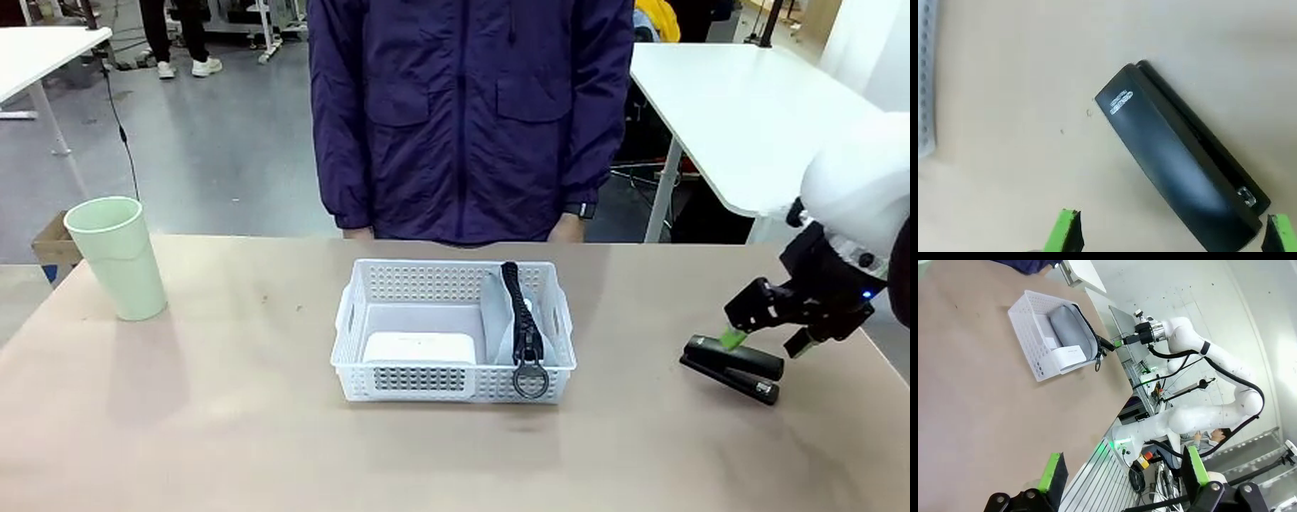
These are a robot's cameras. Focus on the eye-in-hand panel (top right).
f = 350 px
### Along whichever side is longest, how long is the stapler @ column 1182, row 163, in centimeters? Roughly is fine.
11

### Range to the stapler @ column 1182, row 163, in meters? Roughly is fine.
0.16

